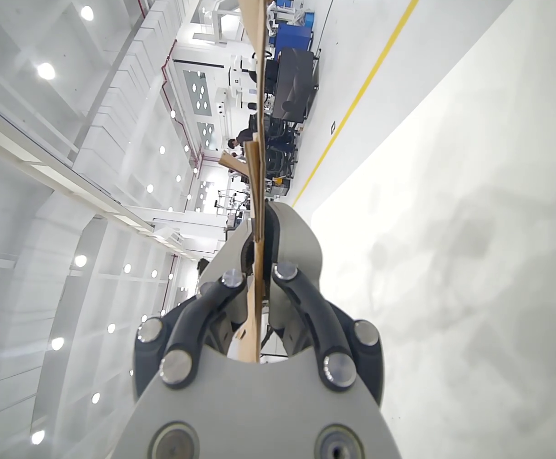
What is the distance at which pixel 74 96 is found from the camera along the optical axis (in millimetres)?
3232

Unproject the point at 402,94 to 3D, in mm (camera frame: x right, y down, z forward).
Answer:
(779, -840, 1271)

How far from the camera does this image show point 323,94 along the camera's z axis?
2857 mm

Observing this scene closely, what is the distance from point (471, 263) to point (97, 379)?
6.573 meters

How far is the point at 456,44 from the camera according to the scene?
0.888 meters

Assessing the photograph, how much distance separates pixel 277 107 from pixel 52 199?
13.624ft

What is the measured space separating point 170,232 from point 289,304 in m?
6.114

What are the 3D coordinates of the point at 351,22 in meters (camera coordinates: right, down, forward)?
(0.836, -2.326, 2.160)

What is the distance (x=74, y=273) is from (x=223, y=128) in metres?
5.407

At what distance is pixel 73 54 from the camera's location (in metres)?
2.990

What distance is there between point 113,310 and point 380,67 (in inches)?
253.06

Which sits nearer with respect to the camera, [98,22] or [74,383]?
[98,22]

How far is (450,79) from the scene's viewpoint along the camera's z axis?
23.8 cm

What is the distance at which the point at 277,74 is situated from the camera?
2942 mm

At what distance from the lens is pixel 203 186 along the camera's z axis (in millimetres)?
6900

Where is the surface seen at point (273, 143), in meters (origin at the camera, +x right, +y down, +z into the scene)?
(-0.087, -1.540, 3.716)

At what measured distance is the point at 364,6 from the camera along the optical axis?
1880mm

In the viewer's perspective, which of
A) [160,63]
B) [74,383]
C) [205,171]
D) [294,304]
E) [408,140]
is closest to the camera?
[294,304]

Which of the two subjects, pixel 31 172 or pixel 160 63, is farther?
pixel 160 63

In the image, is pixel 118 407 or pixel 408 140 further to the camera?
pixel 118 407

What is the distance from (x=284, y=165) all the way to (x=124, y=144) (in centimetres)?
348.7

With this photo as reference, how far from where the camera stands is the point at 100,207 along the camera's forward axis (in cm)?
395.7

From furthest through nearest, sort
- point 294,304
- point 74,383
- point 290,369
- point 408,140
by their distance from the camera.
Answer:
point 74,383
point 408,140
point 294,304
point 290,369
